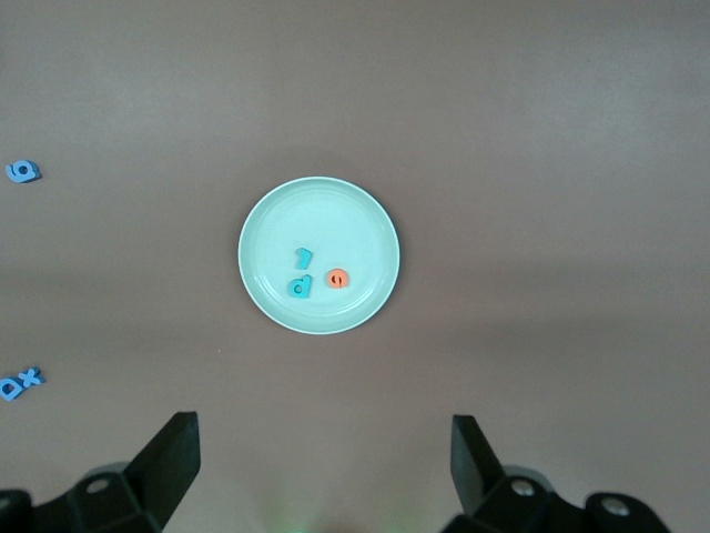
The distance from the camera to the spot at pixel (x=598, y=453) is 62 cm.
Seen from the camera, the spot at pixel (x=629, y=232) lies at a depth of 55 cm.
From the lens, the spot at pixel (x=520, y=303) is about 57 cm away.
The distance between the lens and the spot at pixel (x=244, y=140) is 52 cm.
The camera sees the spot at pixel (x=99, y=278) at a depth of 56 cm.
From the lens, the spot at pixel (x=497, y=250) is about 55 cm away.
The picture puts the spot at pixel (x=466, y=500) at a depth of 13 cm.
The estimated distance from the spot at pixel (x=244, y=140) to the spot at pixel (x=497, y=250) is 34 cm.
